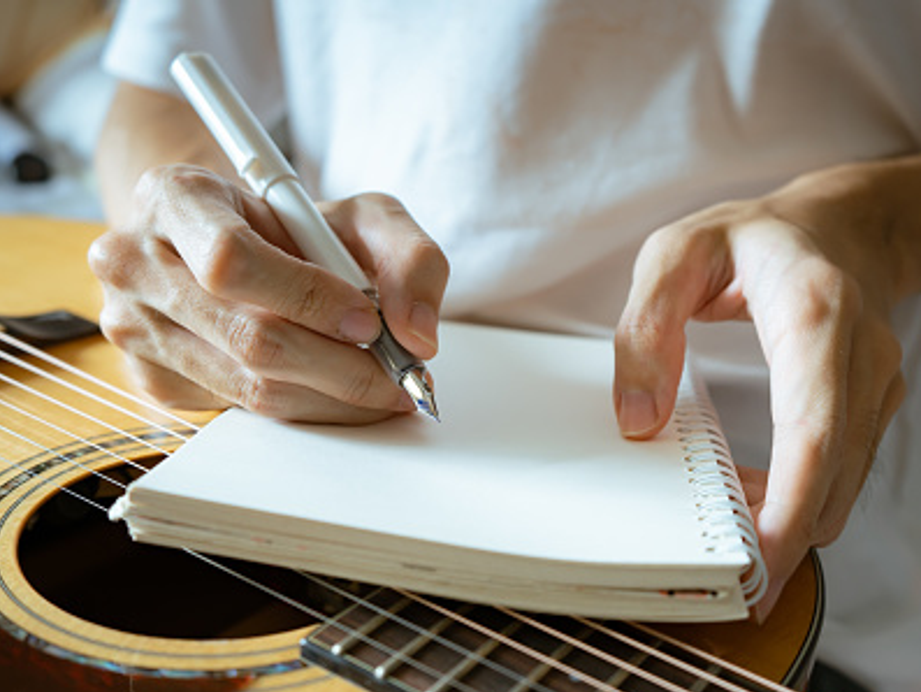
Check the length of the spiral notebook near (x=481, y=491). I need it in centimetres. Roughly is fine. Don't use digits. Eighteen centimetres
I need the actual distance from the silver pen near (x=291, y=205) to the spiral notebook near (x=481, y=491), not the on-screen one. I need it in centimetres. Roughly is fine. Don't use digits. Thirteen centimetres
